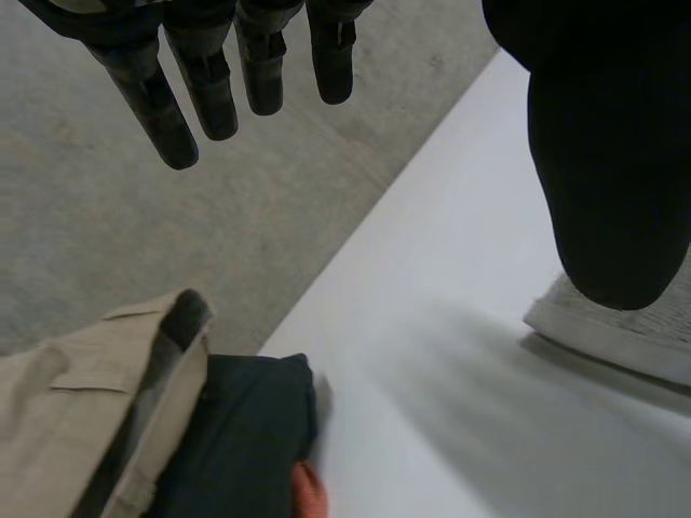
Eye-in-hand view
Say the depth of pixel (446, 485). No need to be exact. roughly 252 millimetres
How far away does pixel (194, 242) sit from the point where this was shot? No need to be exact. roughly 643 millimetres
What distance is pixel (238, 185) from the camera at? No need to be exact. roughly 647 millimetres
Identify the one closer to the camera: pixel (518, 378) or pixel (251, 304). pixel (518, 378)
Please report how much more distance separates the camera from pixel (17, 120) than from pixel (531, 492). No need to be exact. roughly 341 millimetres
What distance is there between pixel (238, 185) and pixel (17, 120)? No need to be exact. roughly 291 millimetres
